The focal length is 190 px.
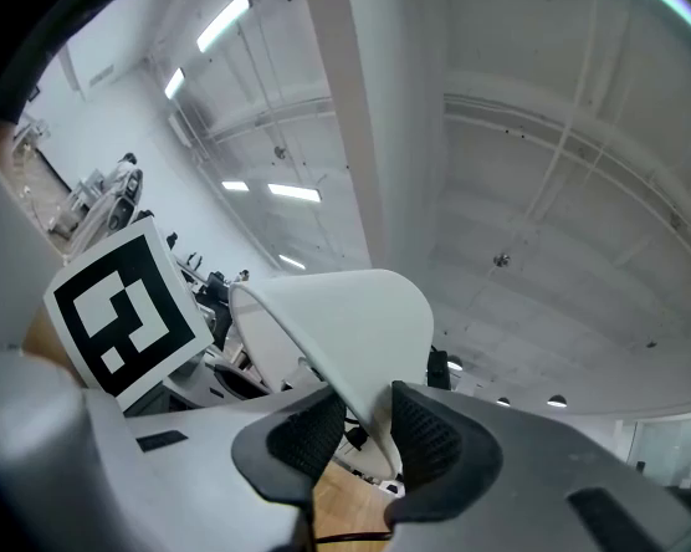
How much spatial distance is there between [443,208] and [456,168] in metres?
0.683

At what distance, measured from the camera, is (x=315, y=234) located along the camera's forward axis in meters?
5.637

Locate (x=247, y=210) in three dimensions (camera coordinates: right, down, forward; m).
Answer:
(-3.409, -2.278, 6.163)

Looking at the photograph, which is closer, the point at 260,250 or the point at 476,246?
the point at 476,246

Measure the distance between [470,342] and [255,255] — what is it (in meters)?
8.381

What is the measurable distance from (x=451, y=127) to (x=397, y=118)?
1.312 m

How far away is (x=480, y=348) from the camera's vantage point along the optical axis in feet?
15.623

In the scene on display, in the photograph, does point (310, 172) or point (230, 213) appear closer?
point (310, 172)

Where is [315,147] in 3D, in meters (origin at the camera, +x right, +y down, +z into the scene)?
(-0.607, -2.384, 3.171)

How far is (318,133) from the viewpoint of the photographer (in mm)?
2892

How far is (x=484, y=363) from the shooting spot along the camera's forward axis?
5114mm

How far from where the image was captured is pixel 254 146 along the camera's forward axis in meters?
3.883

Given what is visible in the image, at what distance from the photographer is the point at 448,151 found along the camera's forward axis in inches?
77.98

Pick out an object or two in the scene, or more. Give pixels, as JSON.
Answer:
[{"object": "shade", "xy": [338, 317]}]

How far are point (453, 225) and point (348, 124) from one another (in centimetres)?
250.3

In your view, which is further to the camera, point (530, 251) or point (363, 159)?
point (530, 251)

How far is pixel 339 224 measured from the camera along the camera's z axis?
4.585m

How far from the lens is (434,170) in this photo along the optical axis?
209.6cm
